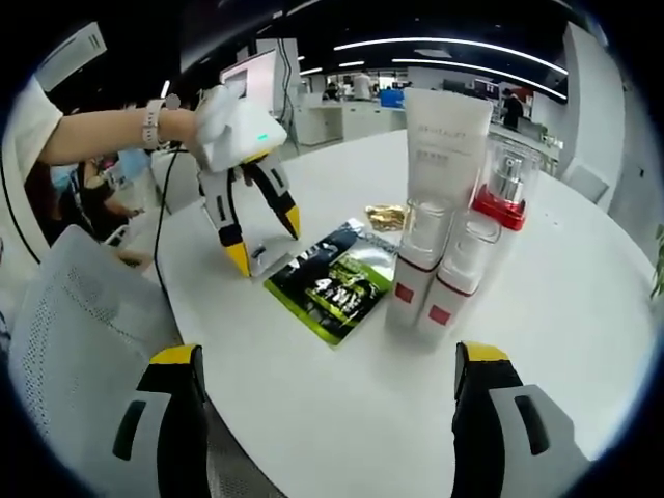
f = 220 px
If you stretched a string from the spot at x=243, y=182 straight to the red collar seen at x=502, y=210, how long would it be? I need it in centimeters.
54.8 cm
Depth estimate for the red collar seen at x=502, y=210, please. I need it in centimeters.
9.9 cm
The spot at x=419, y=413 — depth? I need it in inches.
4.9 in
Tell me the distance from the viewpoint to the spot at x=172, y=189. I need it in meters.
1.419 m
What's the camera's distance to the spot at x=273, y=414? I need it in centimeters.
13.4 cm
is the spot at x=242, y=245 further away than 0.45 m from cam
nope
